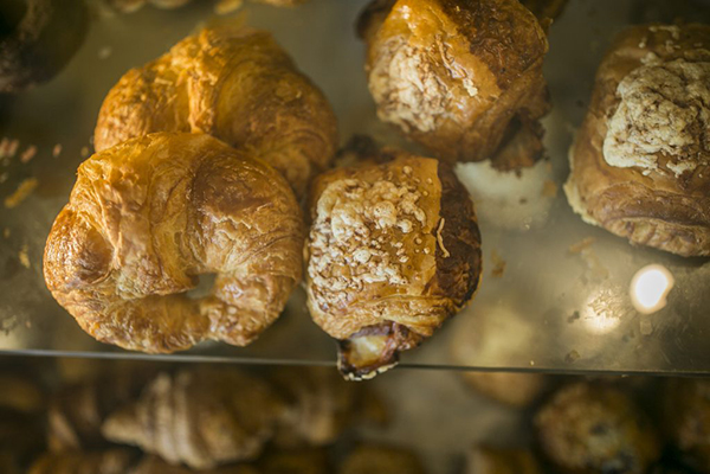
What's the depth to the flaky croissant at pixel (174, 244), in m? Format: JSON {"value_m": 0.338}
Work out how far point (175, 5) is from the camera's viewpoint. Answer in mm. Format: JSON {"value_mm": 451}
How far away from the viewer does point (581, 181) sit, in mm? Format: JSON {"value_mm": 383}
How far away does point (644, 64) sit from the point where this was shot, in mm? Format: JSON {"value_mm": 363}
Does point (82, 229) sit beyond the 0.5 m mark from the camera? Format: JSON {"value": false}
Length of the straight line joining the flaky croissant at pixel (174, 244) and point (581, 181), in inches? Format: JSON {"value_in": 8.5}
